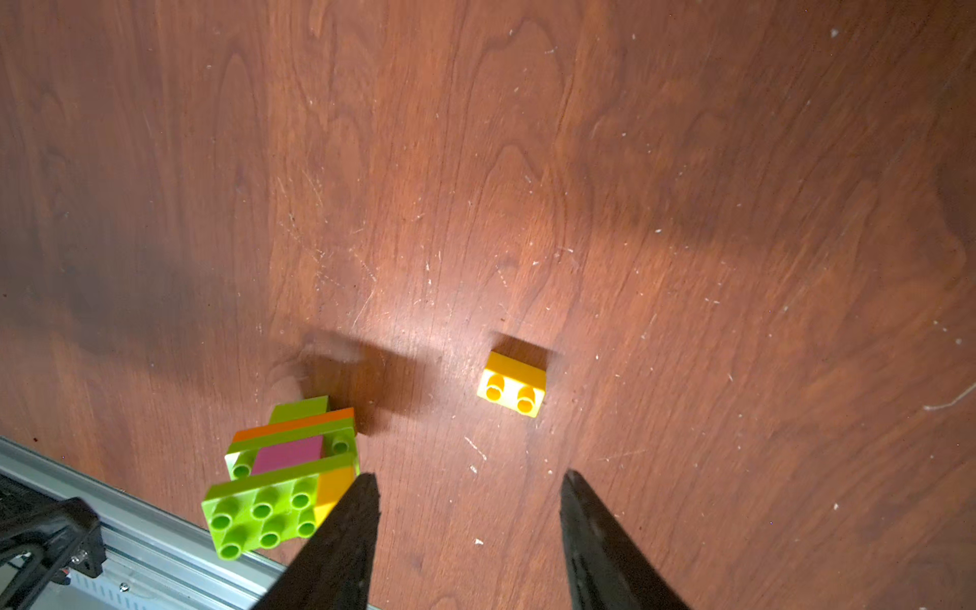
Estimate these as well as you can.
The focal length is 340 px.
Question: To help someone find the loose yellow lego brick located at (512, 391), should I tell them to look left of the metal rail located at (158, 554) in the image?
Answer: no

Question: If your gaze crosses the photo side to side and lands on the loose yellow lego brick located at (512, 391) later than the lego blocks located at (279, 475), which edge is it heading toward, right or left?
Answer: right

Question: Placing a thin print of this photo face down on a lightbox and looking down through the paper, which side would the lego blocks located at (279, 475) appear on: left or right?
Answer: right

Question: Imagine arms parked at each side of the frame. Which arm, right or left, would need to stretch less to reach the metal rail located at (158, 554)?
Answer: left

